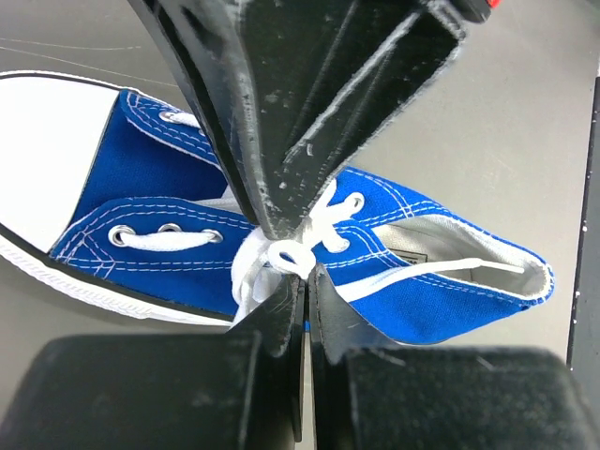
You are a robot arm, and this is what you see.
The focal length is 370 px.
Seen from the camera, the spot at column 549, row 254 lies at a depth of 11 inches.
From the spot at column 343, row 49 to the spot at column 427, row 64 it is 1 inch.
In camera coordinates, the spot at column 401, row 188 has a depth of 6 inches.
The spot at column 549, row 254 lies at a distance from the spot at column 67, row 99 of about 12 inches.
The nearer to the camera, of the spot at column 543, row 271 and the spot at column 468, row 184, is the spot at column 543, row 271.
